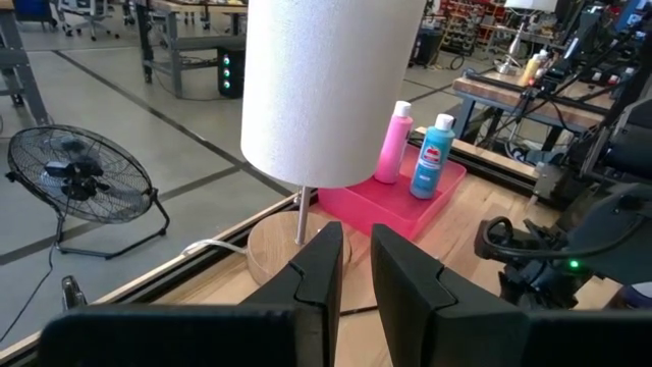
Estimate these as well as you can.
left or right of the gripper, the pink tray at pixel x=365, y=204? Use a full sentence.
The pink tray lies to the gripper's right.

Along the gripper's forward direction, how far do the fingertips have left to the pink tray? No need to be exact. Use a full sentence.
The axial distance from the jaws to the pink tray is 15 inches.

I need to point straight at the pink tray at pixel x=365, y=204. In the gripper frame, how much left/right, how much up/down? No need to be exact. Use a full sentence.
The alignment correction needed for the pink tray at pixel x=365, y=204 in gripper coordinates is 2 inches right and 6 inches down.

